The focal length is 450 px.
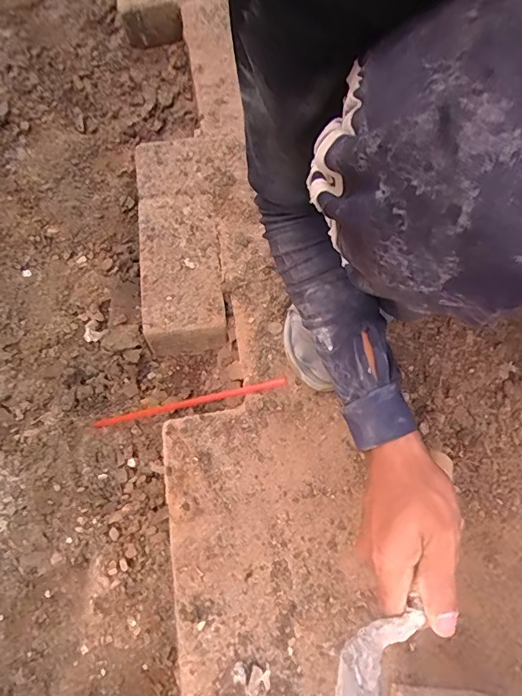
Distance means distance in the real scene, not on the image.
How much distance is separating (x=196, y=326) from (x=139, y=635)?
34.9cm

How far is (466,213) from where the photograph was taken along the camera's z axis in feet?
0.467

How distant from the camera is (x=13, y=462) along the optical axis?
22.26 inches

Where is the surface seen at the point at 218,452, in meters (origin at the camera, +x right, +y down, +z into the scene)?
(-0.046, 0.114, 0.494)

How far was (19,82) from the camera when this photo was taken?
2.625ft

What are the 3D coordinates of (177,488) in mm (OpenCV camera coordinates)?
(-89, 149, 482)

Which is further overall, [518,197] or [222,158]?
[222,158]

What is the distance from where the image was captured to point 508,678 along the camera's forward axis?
16.24 inches

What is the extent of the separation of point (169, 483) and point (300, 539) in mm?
149

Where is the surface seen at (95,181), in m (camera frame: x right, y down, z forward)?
(-0.273, -0.274, 0.747)

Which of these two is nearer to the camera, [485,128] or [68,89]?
[485,128]

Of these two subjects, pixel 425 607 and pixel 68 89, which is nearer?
pixel 425 607

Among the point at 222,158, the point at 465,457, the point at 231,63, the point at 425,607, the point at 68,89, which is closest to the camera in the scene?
the point at 425,607

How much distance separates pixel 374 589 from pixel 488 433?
20.9 cm

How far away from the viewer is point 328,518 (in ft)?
1.537

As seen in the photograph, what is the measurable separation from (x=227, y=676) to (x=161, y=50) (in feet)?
3.164

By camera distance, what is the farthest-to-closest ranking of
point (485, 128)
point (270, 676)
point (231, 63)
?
1. point (231, 63)
2. point (270, 676)
3. point (485, 128)

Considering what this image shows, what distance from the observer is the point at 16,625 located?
49.8cm

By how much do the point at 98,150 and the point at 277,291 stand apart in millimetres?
445

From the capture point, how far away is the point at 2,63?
0.802 metres

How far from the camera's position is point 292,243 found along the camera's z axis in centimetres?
37.3

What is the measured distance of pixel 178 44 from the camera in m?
0.849

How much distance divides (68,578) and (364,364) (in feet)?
1.388
